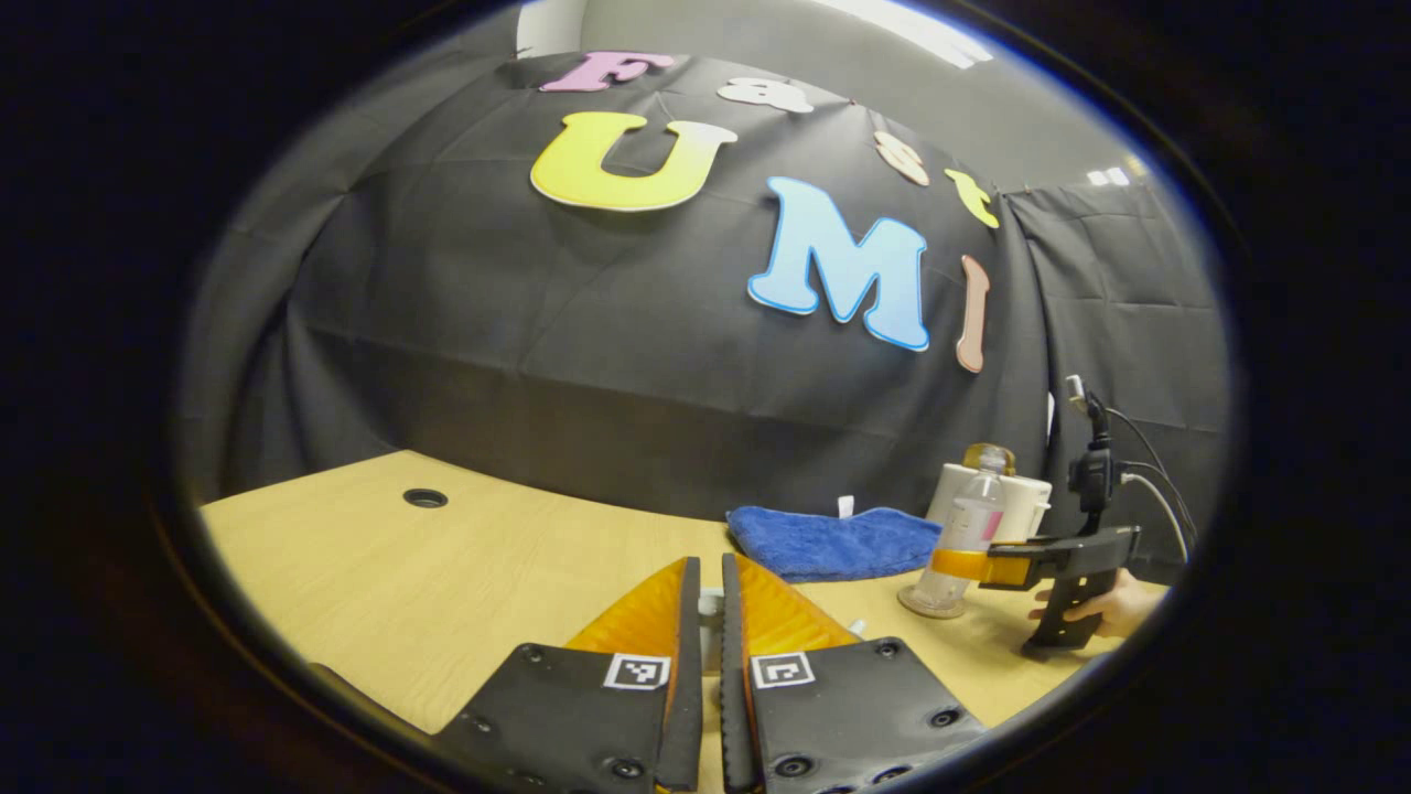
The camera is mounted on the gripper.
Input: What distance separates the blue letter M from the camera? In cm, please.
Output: 53.6 cm from the camera.
